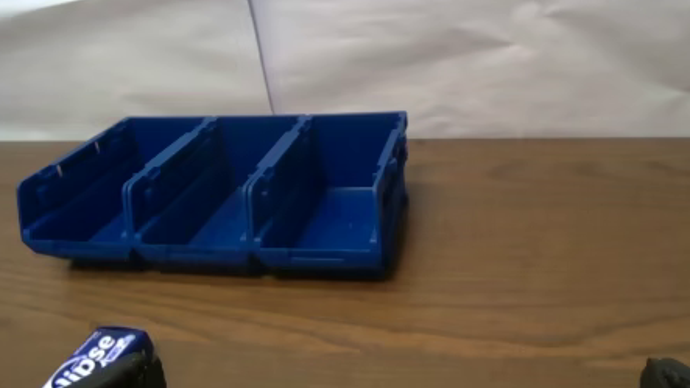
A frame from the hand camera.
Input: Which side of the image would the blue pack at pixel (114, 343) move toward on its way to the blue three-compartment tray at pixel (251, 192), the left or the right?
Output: Right
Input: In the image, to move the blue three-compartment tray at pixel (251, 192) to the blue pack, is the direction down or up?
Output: Down
